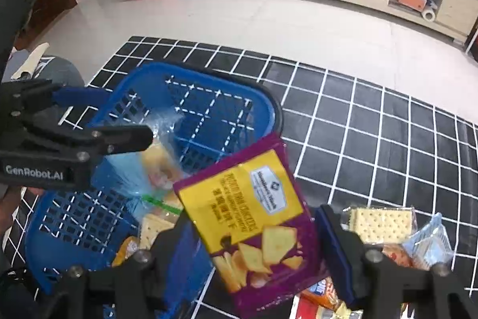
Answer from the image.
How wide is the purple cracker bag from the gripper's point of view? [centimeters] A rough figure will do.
about 5 centimetres
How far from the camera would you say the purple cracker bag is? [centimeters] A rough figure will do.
about 10 centimetres
